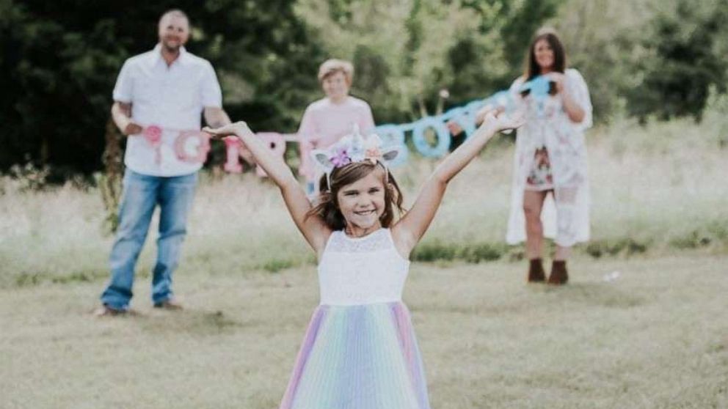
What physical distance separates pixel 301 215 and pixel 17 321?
11.5ft

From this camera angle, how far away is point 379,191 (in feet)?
11.0

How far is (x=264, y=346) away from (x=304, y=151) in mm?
2535

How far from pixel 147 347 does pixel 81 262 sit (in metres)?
2.75

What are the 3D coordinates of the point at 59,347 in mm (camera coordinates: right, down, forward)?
(-1522, 714, 5629)

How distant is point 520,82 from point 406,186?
14.4 feet

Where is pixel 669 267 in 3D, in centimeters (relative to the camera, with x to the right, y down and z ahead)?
(214, 44, 788)

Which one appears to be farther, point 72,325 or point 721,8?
point 721,8

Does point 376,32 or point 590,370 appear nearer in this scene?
point 590,370

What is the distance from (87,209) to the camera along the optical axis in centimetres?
1009

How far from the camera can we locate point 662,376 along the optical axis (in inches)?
188

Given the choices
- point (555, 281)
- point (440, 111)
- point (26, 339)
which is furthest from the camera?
point (440, 111)

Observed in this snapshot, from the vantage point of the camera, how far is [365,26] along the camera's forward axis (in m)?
21.7

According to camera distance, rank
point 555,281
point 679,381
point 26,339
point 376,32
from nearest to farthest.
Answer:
1. point 679,381
2. point 26,339
3. point 555,281
4. point 376,32

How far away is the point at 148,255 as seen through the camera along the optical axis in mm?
8406

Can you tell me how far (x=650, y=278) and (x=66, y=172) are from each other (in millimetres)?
8836

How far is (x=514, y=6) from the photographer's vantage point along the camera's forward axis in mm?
22000

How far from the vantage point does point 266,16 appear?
47.3 feet

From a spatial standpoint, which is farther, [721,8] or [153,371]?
[721,8]

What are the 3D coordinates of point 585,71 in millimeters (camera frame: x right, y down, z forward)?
(5107, -3064, 25875)

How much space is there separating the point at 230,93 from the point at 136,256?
29.3 ft

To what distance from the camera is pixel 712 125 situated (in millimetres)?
15148

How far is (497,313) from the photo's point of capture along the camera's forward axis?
6355 millimetres
